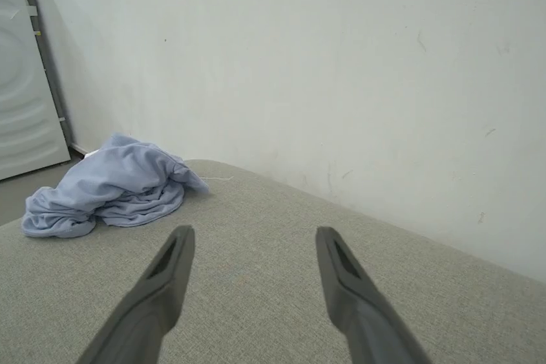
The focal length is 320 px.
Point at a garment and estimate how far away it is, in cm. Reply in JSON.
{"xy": [109, 190], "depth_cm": 39.3}
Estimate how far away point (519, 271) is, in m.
0.451
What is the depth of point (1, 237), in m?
0.431
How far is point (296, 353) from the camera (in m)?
0.247
